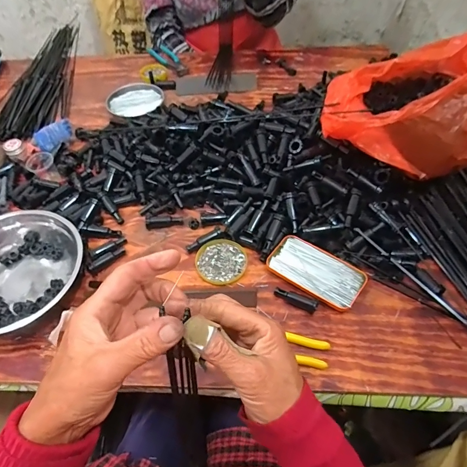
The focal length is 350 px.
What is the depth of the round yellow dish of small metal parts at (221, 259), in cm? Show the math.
Edge pixels: (195, 262), (247, 262)
Actual size ≈ 8.6 cm
Size in the image = 247 - 195 = 52 px
Depth = focal length × actual size / size in the image = 350 × 8.6 / 52 = 57.9 cm
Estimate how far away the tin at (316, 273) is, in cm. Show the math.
Edge pixels: (275, 248), (358, 296)
Actual size ≈ 15.0 cm
Size in the image = √((358 - 275)² + (296 - 248)²) = 96 px
Depth = focal length × actual size / size in the image = 350 × 15.0 / 96 = 54.7 cm
